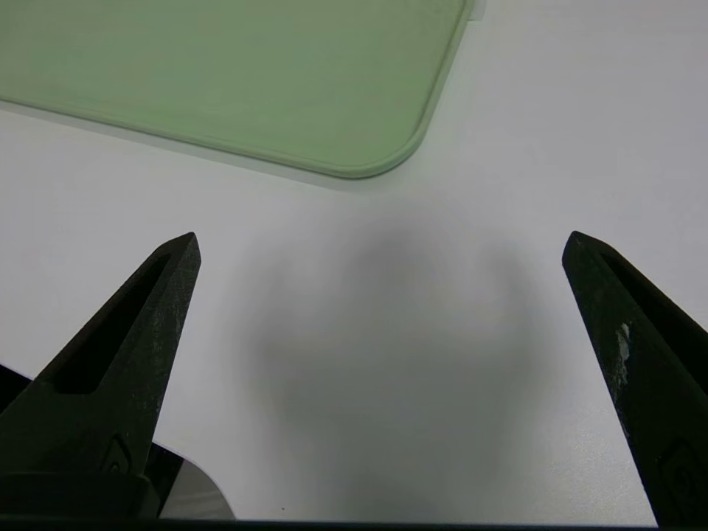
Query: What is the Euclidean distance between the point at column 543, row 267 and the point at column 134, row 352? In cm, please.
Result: My estimate is 16.6 centimeters.
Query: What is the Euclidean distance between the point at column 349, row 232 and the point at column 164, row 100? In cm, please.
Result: My estimate is 14.3 centimeters.
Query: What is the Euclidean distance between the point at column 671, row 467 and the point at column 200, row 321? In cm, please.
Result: My estimate is 19.2 centimeters.
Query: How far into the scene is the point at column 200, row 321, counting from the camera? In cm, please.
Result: 22.4 centimeters.
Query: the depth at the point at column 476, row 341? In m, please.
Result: About 0.195 meters.
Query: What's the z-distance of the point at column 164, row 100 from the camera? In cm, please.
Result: Depth: 27.3 centimeters.
